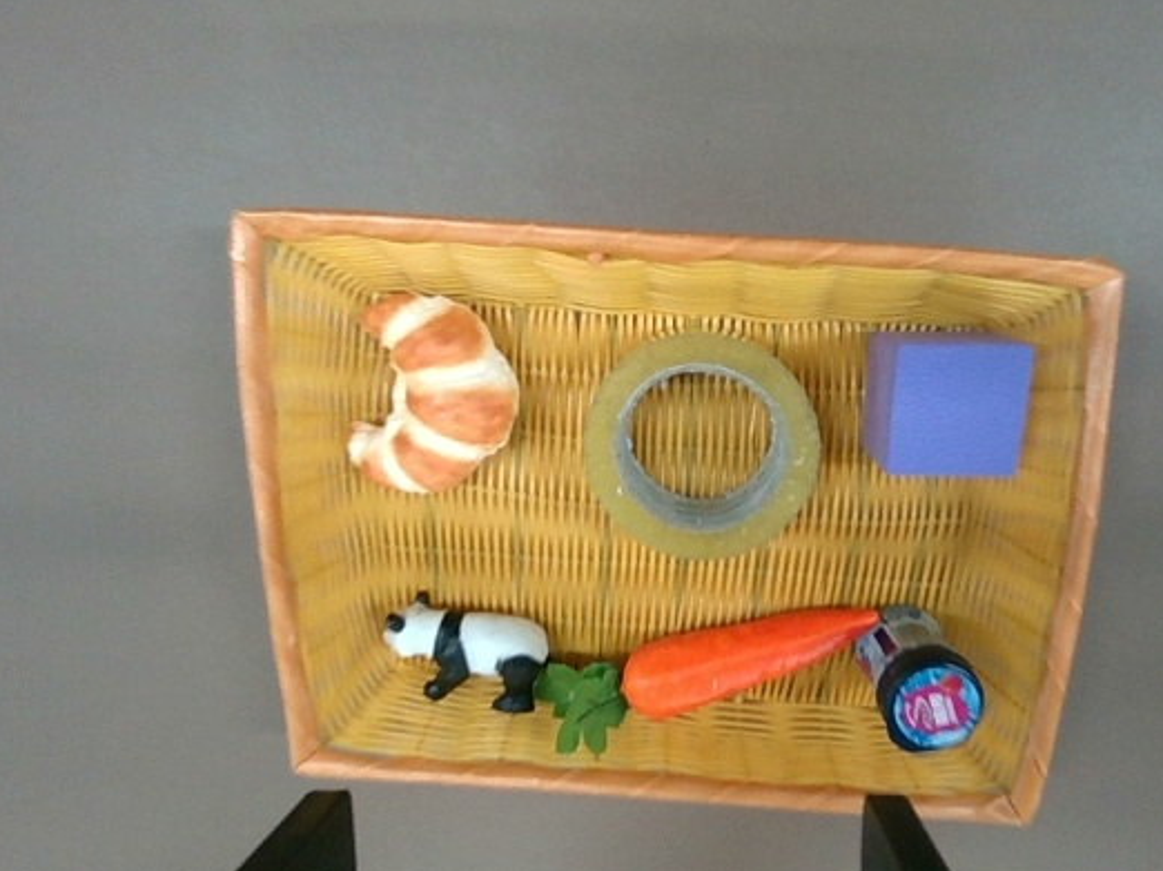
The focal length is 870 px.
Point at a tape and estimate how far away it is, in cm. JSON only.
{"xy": [682, 526], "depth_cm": 42.5}
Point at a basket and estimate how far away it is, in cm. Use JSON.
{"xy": [990, 553], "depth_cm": 45.7}
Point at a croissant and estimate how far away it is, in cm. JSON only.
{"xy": [455, 388], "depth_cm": 40.5}
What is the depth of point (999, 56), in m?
0.41
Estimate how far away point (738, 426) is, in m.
0.46
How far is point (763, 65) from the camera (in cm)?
41.2
